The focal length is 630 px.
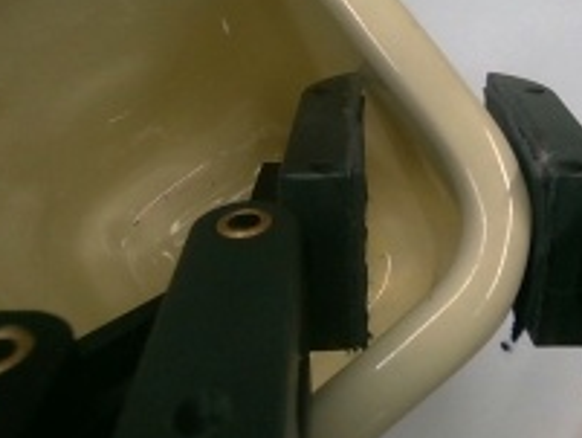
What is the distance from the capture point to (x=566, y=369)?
0.158m

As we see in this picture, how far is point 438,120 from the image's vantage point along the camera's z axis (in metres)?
0.085

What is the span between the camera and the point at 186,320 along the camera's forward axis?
64 millimetres

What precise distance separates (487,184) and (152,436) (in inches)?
2.04

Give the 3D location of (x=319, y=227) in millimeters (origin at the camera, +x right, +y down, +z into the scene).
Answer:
(4, 1, 79)

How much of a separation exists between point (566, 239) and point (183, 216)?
12.0cm

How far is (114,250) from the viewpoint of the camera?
0.590 feet

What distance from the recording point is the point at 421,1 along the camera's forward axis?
0.191m

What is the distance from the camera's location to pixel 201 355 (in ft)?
0.196

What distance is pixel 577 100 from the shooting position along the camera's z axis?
17.4cm

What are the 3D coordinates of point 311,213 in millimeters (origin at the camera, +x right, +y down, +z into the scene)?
(3, -1, 79)

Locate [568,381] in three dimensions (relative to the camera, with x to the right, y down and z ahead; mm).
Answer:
(72, 42, 157)

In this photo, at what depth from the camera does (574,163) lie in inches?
3.09

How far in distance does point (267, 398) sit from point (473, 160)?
45mm

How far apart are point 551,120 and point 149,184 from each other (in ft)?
0.389

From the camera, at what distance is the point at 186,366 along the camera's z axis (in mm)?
59

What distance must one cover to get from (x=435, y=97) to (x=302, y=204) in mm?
25
